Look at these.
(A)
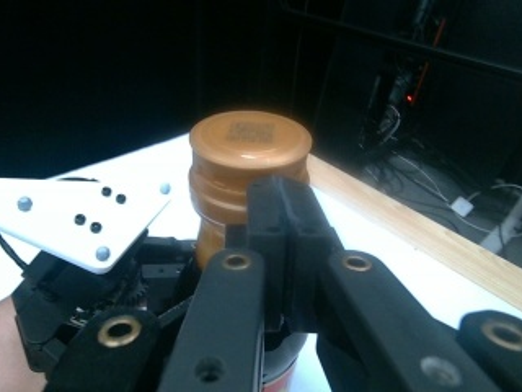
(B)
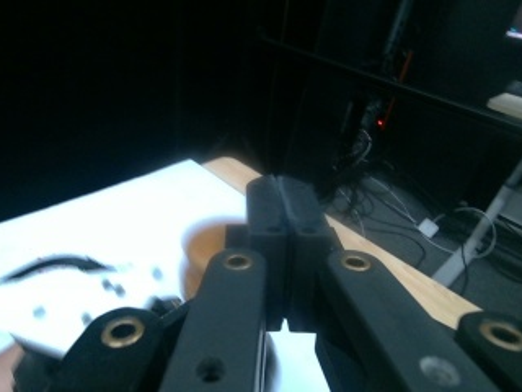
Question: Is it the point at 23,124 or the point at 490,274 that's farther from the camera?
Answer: The point at 490,274

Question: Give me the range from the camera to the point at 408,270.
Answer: ~53.0 centimeters

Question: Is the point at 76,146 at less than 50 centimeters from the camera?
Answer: No

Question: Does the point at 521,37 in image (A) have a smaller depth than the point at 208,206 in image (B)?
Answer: No

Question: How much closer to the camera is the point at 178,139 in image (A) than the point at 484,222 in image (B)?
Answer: 91.6 centimeters

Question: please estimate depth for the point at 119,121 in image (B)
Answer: ~99.3 centimeters

